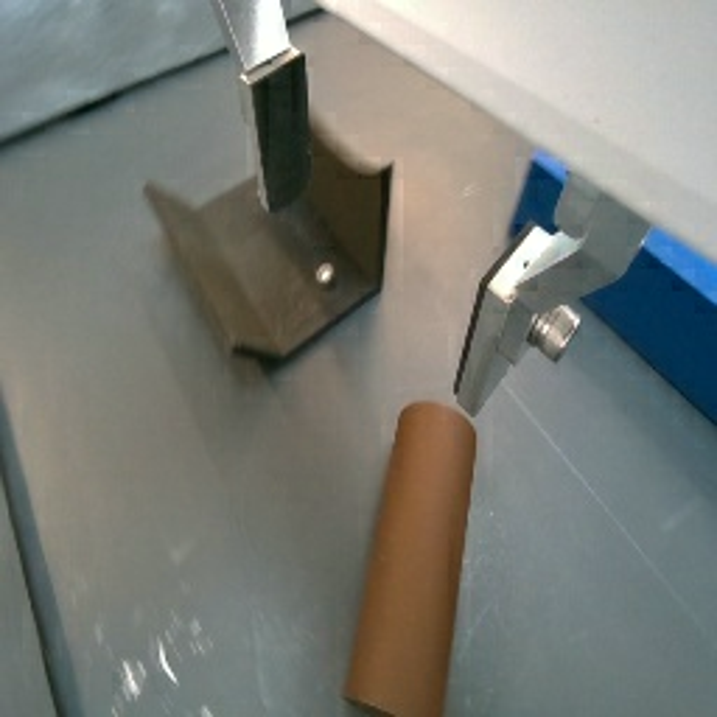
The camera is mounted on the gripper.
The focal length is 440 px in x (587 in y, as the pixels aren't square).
Prompt: Camera-to-point at <651, 653> range (metres)? Roughly is fine.
Response: 0.20 m

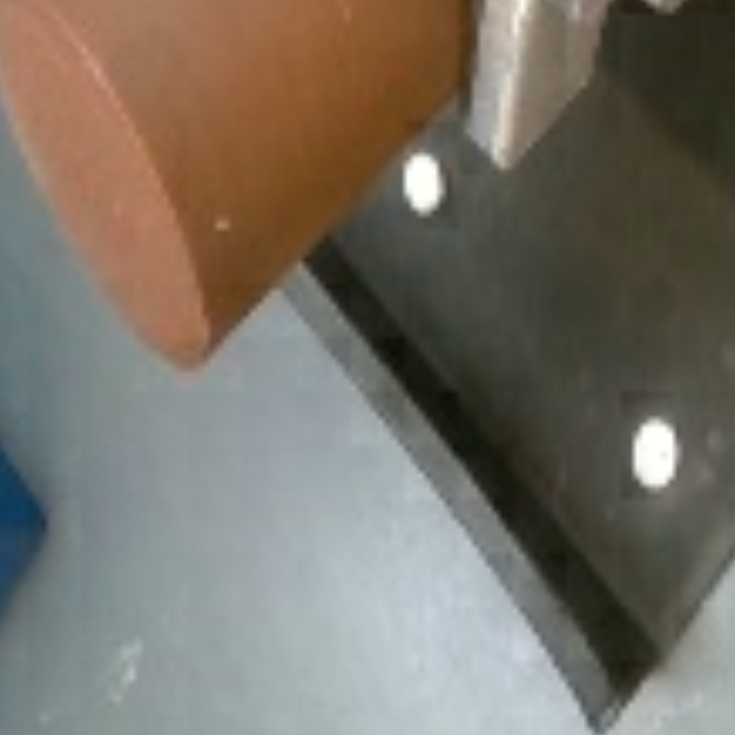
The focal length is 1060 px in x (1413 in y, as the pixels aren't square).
Prompt: Camera-to-point at <509, 320> range (metres)? Roughly is fine.
Response: 0.26 m

